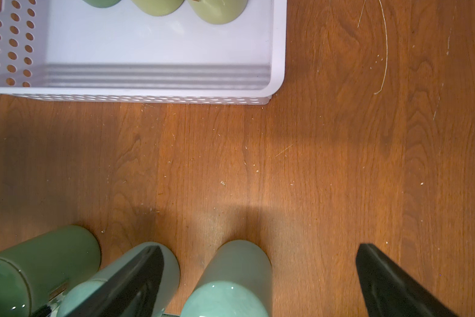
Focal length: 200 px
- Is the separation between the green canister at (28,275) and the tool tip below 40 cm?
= yes
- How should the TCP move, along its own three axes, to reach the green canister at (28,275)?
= left 21.6 cm; down 10.0 cm; forward 5.3 cm
